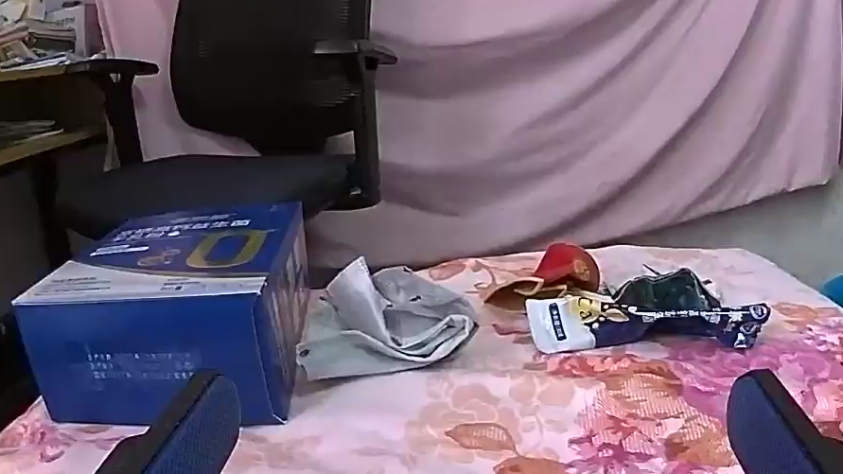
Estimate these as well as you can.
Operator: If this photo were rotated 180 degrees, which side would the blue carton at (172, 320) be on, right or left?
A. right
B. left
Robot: A
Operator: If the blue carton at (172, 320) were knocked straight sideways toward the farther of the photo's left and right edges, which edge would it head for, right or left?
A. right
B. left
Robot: A
